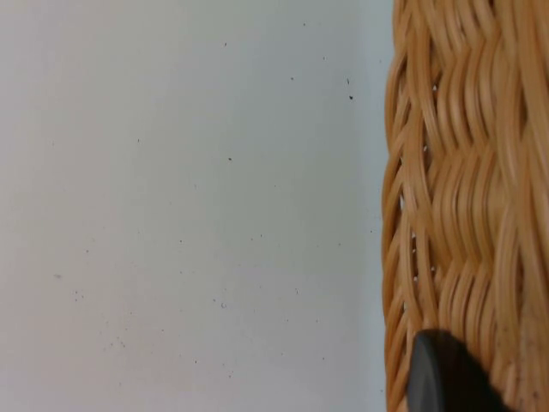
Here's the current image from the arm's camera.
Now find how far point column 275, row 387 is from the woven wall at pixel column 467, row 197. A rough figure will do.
23 centimetres
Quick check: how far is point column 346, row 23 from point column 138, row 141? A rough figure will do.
16 centimetres
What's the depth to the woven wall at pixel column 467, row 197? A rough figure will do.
10 centimetres
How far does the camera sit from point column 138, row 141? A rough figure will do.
28 centimetres
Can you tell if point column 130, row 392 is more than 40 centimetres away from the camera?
No
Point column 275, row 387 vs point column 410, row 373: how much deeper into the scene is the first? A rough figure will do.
19 centimetres
